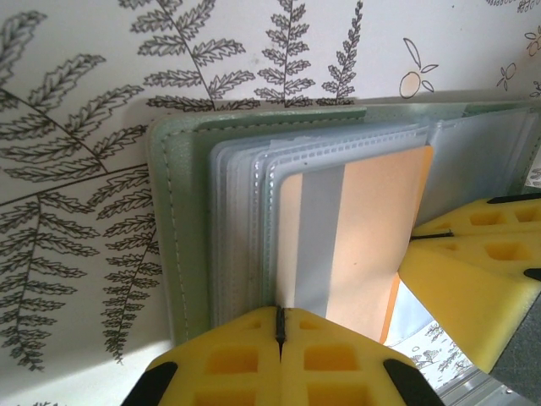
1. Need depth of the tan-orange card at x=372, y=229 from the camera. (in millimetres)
101 millimetres
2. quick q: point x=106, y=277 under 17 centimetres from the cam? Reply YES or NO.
YES
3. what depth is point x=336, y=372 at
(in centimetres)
6.0 centimetres
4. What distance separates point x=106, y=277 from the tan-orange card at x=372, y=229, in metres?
0.074 metres
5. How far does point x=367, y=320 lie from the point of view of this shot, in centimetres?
12.3 centimetres
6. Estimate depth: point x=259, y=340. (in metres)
0.072 metres
